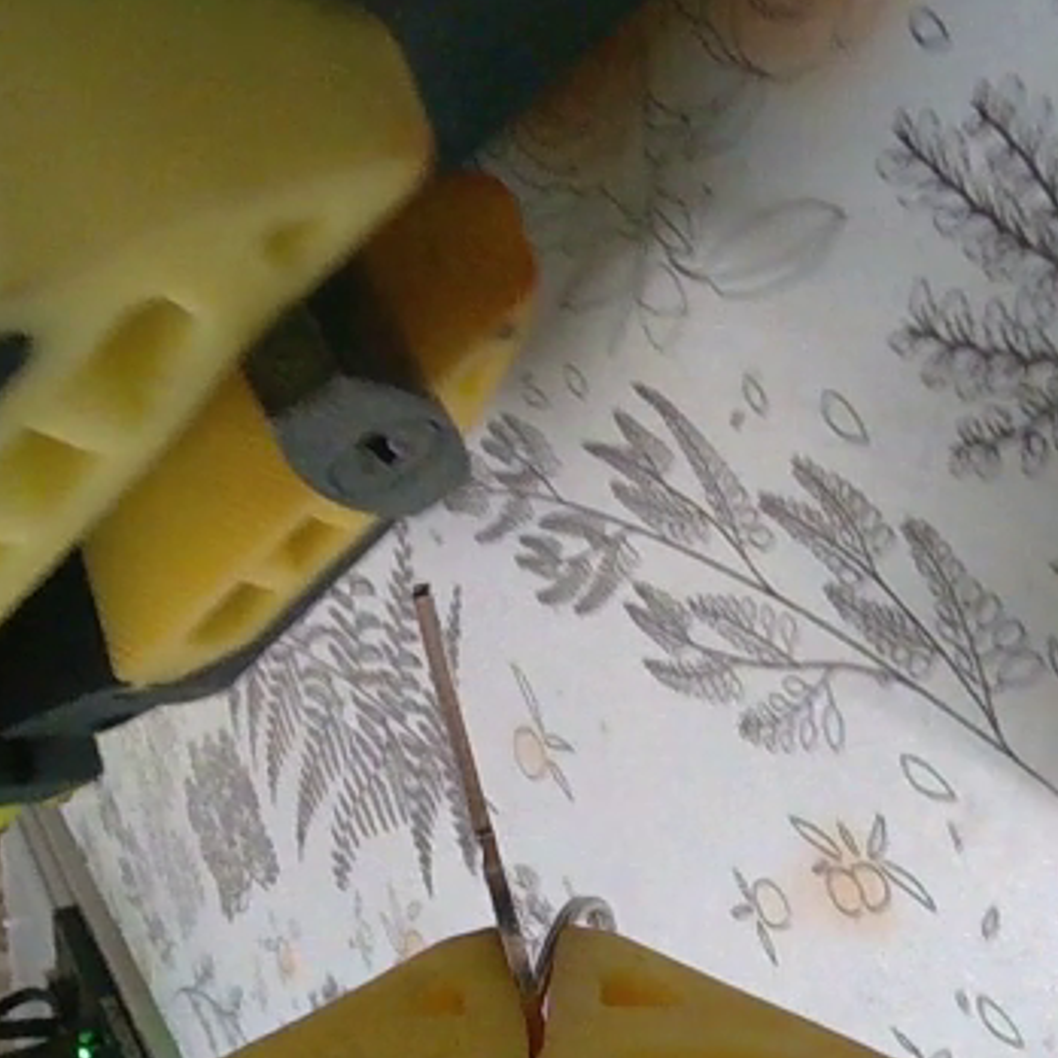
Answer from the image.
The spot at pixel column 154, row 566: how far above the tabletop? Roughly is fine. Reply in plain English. Measured up from the tabletop, the spot at pixel column 154, row 566 is at 61 mm.
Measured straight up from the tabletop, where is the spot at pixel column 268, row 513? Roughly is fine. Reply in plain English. The spot at pixel column 268, row 513 is 53 mm above the tabletop.
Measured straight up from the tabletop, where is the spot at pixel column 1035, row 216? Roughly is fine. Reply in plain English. Measured up from the tabletop, the spot at pixel column 1035, row 216 is at 0 mm.
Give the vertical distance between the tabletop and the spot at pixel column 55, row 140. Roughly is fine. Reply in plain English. Measured up from the tabletop, the spot at pixel column 55, row 140 is at 76 mm.
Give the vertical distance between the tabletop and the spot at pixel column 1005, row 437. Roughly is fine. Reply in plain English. The spot at pixel column 1005, row 437 is 0 mm above the tabletop.
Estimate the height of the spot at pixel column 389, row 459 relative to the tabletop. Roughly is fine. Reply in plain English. Relative to the tabletop, the height of the spot at pixel column 389, row 459 is 47 mm.
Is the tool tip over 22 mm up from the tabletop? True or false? True
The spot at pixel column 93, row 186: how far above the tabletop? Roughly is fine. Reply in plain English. Relative to the tabletop, the height of the spot at pixel column 93, row 186 is 74 mm.
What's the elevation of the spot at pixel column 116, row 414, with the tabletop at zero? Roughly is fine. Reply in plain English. Measured up from the tabletop, the spot at pixel column 116, row 414 is at 71 mm.
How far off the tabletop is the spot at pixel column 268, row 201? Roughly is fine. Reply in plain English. The spot at pixel column 268, row 201 is 61 mm above the tabletop.
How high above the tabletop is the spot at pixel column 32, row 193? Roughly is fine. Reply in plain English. The spot at pixel column 32, row 193 is 78 mm above the tabletop.
